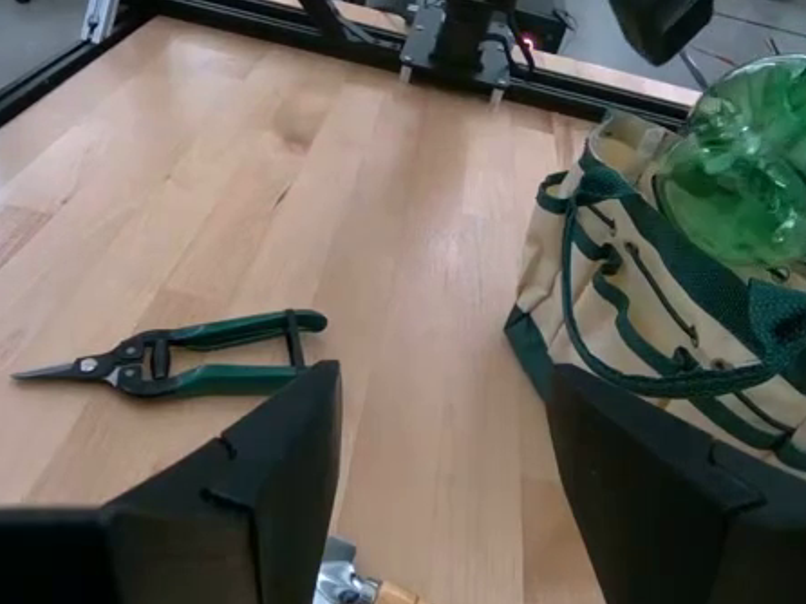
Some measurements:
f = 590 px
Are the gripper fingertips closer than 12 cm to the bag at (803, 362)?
no
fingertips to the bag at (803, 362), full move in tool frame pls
15.3 cm to the right, 5.3 cm down, 11.4 cm forward
